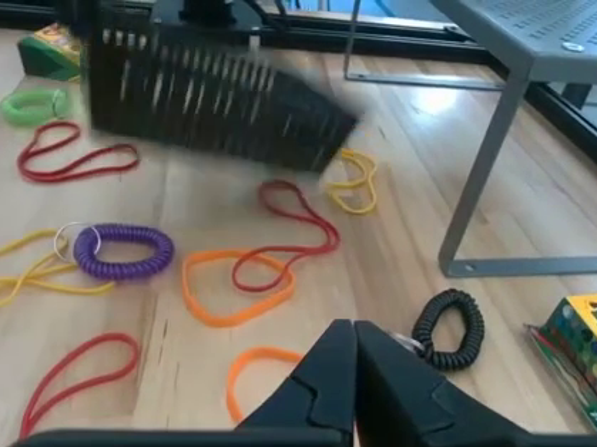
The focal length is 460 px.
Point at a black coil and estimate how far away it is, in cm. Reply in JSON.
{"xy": [450, 296], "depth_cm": 26.3}
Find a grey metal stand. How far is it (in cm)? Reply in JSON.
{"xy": [533, 33], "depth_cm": 22.1}
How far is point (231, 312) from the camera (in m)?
0.245
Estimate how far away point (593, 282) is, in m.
0.303
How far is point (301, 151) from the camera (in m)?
0.261
